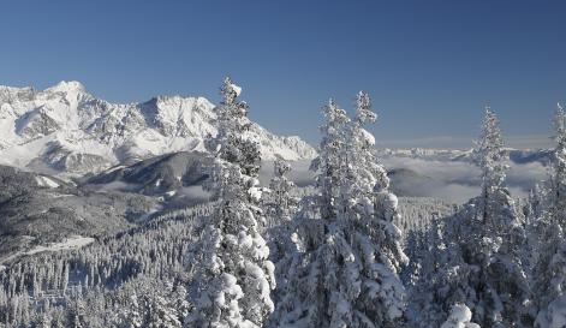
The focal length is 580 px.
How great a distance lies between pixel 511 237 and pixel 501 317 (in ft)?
11.7

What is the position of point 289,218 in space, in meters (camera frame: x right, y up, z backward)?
(0.24, -2.40, -26.33)

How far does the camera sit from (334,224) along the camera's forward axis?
23266mm

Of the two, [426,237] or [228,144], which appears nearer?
[228,144]

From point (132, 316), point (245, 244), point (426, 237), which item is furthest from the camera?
point (132, 316)

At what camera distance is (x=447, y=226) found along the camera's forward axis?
2682 cm

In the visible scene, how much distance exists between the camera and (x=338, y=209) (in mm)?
23523

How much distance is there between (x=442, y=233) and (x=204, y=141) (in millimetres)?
12560

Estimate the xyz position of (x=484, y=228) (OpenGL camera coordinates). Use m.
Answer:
(8.89, -2.84, -26.31)

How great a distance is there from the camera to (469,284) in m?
26.3

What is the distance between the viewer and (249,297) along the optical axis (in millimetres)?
21041

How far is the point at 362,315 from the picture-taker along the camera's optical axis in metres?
22.9

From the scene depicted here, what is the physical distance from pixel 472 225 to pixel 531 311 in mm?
5043

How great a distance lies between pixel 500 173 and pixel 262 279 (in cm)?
1242

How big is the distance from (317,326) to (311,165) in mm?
6414

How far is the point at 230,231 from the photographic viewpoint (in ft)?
68.9

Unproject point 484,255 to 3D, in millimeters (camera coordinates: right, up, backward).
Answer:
(8795, -3965, -26103)

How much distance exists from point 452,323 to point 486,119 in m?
11.5

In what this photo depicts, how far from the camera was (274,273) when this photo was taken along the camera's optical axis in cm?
2453

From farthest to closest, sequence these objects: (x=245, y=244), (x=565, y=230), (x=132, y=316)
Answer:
(x=132, y=316) → (x=565, y=230) → (x=245, y=244)

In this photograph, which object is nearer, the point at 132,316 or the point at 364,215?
the point at 364,215

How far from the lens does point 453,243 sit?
87.9ft

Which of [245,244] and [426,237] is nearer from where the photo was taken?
[245,244]
